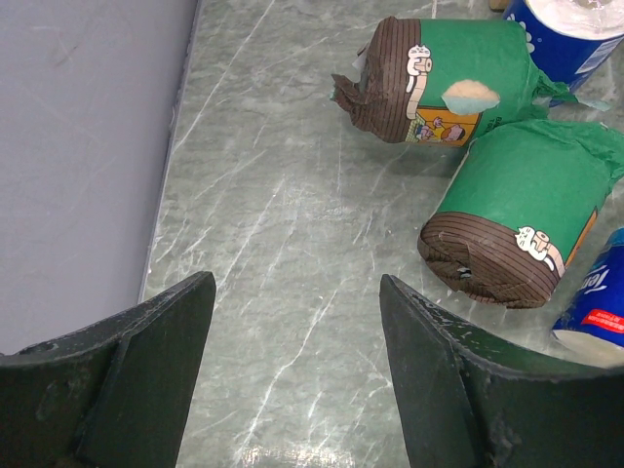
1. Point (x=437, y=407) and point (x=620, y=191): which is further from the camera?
point (x=620, y=191)
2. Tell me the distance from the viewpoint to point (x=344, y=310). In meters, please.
0.381 m
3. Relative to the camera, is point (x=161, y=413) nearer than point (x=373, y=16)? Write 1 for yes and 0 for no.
1
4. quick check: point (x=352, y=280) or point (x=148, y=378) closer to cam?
point (x=148, y=378)
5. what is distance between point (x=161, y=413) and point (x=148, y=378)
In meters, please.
0.015 m
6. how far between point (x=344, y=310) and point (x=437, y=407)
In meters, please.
0.294 m
